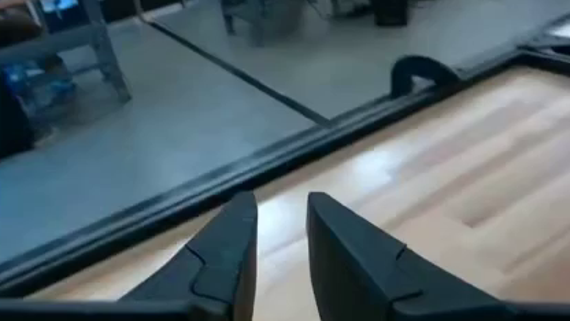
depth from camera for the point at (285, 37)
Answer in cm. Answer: 373.5 centimeters
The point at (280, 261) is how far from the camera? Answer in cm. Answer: 40.6 centimeters
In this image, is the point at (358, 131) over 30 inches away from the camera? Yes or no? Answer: no
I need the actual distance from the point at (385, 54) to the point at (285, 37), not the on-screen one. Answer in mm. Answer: 974 millimeters
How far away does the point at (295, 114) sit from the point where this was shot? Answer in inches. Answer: 100.7 inches
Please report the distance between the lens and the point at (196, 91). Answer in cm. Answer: 306.4 centimeters
